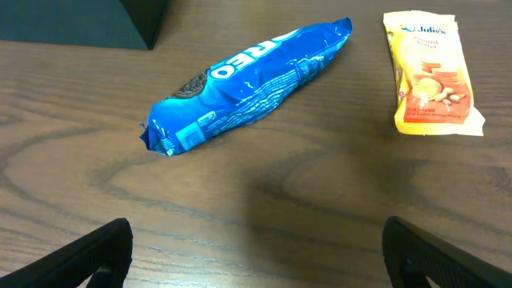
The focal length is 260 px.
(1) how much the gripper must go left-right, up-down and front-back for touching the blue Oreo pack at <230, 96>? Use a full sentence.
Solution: The hand-frame displacement from the fingertips to the blue Oreo pack at <230, 96> is 1.8 cm left, 2.3 cm up and 11.7 cm forward.
